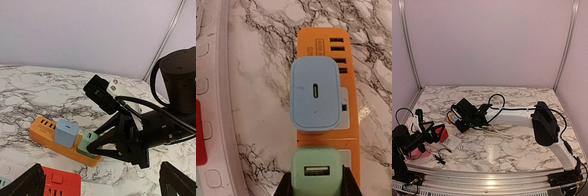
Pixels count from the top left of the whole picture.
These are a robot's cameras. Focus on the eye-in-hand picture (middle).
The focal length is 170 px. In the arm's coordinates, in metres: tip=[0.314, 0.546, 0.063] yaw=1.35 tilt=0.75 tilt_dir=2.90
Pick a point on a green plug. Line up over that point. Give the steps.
Green plug: at (316, 176)
Spot straight below the gripper: (312, 179)
Gap right in the picture: about 0.002 m
Gap up in the picture: about 0.006 m
Picture right, in the arm's axes = (cos(yaw), sin(yaw)) = (cos(1.35), sin(1.35)) = (0.219, 0.976)
Picture up, in the arm's axes = (-sin(yaw), cos(yaw)) = (-0.976, 0.219)
Move = gap right * picture right + gap up * picture up = 0.002 * (0.219, 0.976) + 0.006 * (-0.976, 0.219) = (-0.005, 0.003) m
New position = tip + move = (0.314, 0.546) + (-0.005, 0.003) = (0.309, 0.549) m
Distance to move = sqrt((-0.005)^2 + 0.003^2) = 0.006 m
Lined up already (within 0.02 m)? 0.006 < 0.02, so yes
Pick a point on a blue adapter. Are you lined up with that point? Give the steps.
Blue adapter: at (315, 94)
Spot straight below the gripper: (312, 179)
Gap right in the picture: about 0.001 m
Gap up in the picture: about 0.048 m
Picture right, in the arm's axes = (cos(yaw), sin(yaw)) = (cos(1.35), sin(1.35)) = (0.219, 0.976)
Picture up, in the arm's axes = (-sin(yaw), cos(yaw)) = (-0.976, 0.219)
Move = gap right * picture right + gap up * picture up = 0.001 * (0.219, 0.976) + 0.048 * (-0.976, 0.219) = (-0.047, 0.011) m
New position = tip + move = (0.314, 0.546) + (-0.047, 0.011) = (0.267, 0.557) m
Distance to move = sqrt((-0.047)^2 + 0.011^2) = 0.048 m
Lined up (within 0.02 m)? 0.048 >= 0.02, so no
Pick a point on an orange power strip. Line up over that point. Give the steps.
Orange power strip: at (323, 43)
Spot straight below the gripper: (312, 179)
Gap right in the picture: about 0.013 m
Gap up in the picture: about 0.110 m
Picture right, in the arm's axes = (cos(yaw), sin(yaw)) = (cos(1.35), sin(1.35)) = (0.219, 0.976)
Picture up, in the arm's axes = (-sin(yaw), cos(yaw)) = (-0.976, 0.219)
Move = gap right * picture right + gap up * picture up = 0.013 * (0.219, 0.976) + 0.110 * (-0.976, 0.219) = (-0.105, 0.037) m
New position = tip + move = (0.314, 0.546) + (-0.105, 0.037) = (0.209, 0.583) m
Distance to move = sqrt((-0.105)^2 + 0.037^2) = 0.111 m
Lined up already (within 0.02 m)? 0.111 >= 0.02, so no
